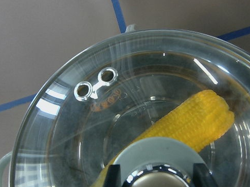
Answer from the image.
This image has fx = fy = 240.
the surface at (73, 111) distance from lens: 23.9 cm
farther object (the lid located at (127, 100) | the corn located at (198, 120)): The lid
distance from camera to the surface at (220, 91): 23.0 cm
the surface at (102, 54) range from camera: 21.1 cm
